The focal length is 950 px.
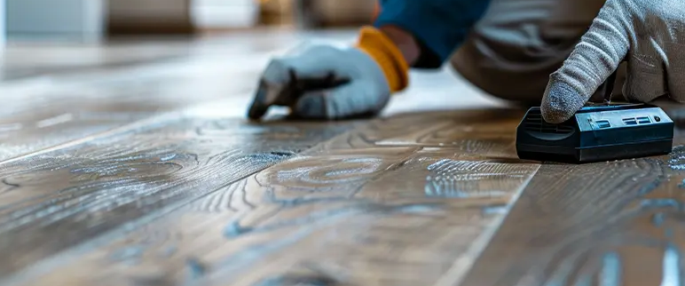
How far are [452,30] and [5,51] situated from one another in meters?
2.41

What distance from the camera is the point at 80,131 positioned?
3.35 feet

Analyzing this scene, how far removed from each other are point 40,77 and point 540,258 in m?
1.68

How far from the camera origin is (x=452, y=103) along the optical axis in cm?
143

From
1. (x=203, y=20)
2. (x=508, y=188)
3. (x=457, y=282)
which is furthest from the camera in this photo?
(x=203, y=20)

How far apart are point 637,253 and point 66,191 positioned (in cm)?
37

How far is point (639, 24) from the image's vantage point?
2.53ft

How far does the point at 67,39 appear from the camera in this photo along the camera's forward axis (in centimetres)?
440

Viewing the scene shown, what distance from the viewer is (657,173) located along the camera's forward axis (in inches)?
27.9

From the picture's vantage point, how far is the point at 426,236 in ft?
1.61

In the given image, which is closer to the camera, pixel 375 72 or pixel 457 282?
pixel 457 282

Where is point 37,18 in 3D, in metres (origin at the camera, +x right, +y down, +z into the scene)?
(-1.44, -0.59, 4.49)

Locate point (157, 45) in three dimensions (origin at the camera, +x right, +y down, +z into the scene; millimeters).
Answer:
(-746, -392, 3832)

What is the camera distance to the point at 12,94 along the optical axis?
60.3 inches

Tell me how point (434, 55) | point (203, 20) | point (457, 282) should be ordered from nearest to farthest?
point (457, 282)
point (434, 55)
point (203, 20)

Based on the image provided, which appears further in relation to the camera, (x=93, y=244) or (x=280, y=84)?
(x=280, y=84)

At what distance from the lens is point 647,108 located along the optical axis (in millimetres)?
808

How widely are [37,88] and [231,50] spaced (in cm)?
183

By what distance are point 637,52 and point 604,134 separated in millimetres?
82

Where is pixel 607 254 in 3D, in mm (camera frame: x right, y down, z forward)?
(127, 54, 461)

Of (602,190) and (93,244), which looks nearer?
(93,244)

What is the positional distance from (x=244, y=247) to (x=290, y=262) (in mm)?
37

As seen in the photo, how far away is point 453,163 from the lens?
754 millimetres
